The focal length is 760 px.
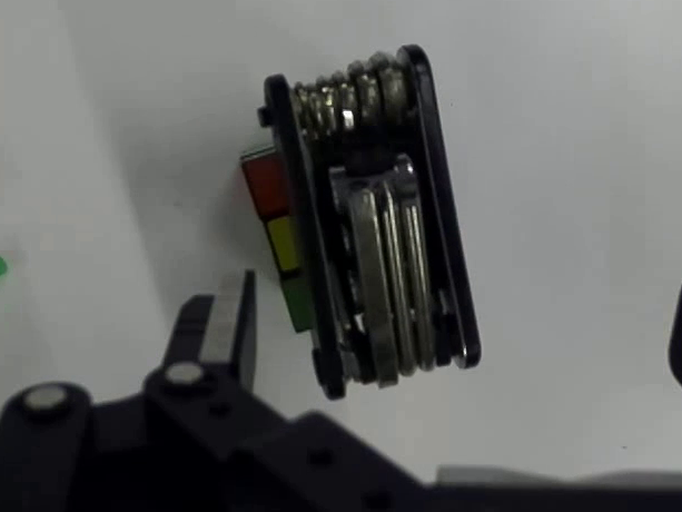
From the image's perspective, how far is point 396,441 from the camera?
11.45 inches

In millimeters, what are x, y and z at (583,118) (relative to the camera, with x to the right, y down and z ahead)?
(87, -50, 279)

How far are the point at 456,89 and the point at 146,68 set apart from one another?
0.357 feet

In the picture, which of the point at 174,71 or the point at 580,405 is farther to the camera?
the point at 580,405

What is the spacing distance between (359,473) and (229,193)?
187 mm

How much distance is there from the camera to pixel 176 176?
0.262 metres

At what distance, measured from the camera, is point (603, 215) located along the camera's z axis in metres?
0.286

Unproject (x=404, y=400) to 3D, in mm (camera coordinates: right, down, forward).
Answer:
(23, 53, 288)

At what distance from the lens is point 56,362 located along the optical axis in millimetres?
268

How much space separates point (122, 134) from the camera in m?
0.257

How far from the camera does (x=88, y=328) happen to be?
268 mm

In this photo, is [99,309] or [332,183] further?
[99,309]

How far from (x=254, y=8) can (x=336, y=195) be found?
10.4 centimetres

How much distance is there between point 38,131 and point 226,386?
175mm

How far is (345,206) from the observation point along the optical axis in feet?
0.598

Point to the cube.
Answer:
[285, 246]

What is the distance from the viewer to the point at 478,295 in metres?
0.285

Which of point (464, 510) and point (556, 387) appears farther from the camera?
point (556, 387)
